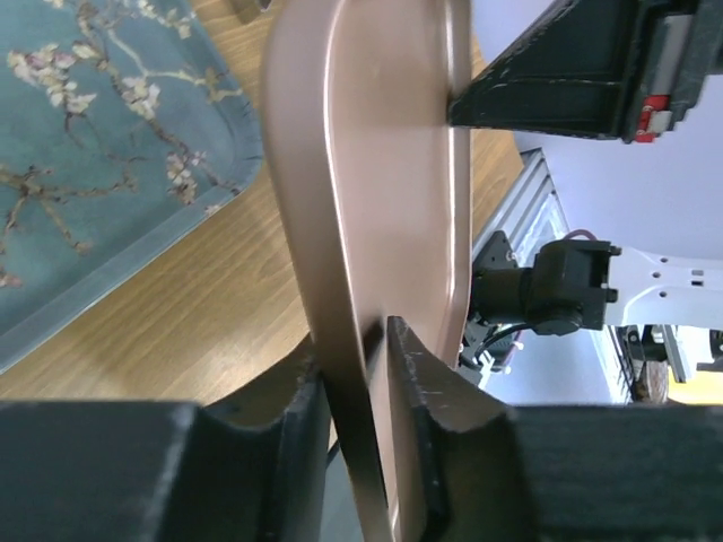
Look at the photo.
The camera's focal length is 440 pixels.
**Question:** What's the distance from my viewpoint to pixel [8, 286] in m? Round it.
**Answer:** 0.22 m

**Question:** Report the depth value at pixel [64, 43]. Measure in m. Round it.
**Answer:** 0.24 m

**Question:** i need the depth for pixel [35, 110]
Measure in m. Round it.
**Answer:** 0.23 m

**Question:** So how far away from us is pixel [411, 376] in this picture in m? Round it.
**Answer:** 0.09 m

